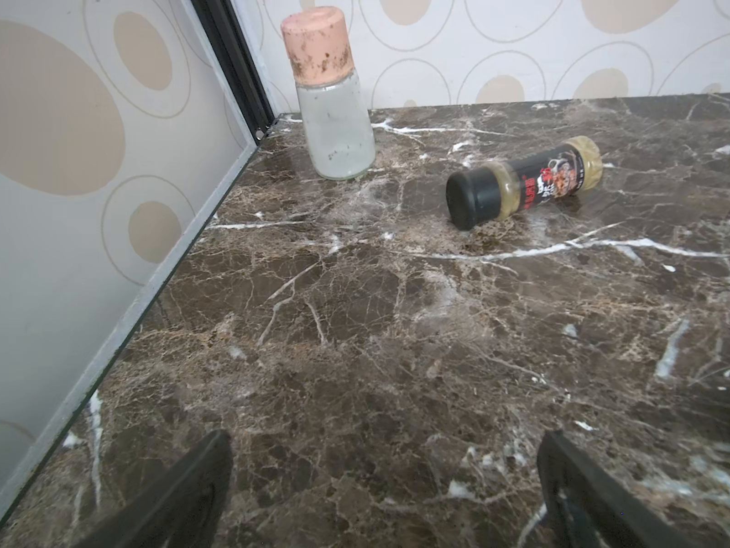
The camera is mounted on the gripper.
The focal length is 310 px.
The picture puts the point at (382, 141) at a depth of 12.9 inches.
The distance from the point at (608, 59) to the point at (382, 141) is 10.5 inches.
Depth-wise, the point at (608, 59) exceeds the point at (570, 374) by 6.3 inches.
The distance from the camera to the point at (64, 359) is 10.0 inches.
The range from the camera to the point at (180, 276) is 10.1 inches.
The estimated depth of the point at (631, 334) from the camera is 6.5 inches.
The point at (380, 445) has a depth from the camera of 6.2 inches.
